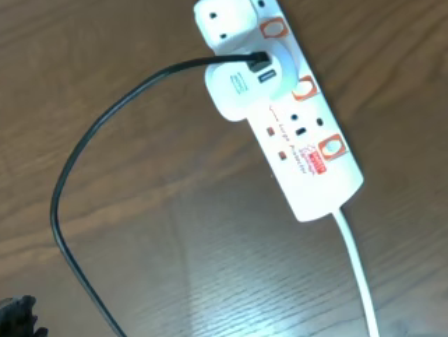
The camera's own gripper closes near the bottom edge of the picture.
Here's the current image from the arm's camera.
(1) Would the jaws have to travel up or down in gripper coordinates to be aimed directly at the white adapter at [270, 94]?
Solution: Down.
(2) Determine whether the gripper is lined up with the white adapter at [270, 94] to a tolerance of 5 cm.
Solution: Yes.
